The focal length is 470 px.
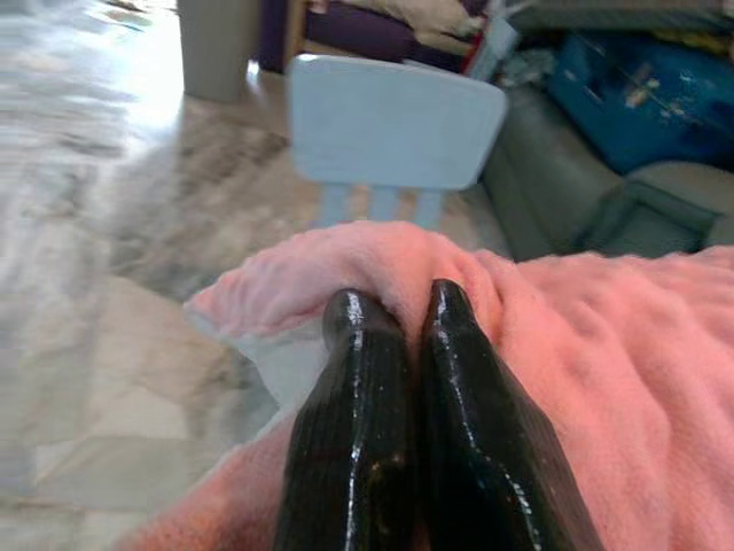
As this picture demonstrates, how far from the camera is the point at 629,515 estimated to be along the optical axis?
79mm

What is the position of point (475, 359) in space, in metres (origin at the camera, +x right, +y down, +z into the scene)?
(0.016, 0.013, 0.071)

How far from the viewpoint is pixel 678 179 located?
90.9 centimetres

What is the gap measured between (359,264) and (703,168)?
3.558 ft

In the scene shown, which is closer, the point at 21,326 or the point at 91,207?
the point at 21,326

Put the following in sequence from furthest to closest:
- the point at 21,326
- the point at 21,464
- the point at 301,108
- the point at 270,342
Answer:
the point at 21,326, the point at 21,464, the point at 301,108, the point at 270,342

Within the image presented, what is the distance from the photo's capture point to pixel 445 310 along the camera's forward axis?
0.086 m

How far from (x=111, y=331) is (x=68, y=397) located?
15.2cm

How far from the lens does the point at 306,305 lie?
0.115 meters

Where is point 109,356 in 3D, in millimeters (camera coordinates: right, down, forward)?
(-526, 160, 924)

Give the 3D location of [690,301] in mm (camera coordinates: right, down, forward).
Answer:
(95, 8, 139)

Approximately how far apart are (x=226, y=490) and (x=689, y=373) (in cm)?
10.3

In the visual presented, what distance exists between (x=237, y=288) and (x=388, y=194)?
67.6 cm

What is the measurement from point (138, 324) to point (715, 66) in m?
1.344

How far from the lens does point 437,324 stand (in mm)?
82

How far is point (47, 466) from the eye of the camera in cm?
79.8

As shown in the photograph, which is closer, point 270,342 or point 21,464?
point 270,342

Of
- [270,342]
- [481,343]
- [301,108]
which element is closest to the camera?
[481,343]

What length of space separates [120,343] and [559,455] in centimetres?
104.0

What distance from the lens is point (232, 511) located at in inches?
2.86

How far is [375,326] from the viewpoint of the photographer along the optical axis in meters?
0.078

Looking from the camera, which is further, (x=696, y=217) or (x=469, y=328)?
(x=696, y=217)

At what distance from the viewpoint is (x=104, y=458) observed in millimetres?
819
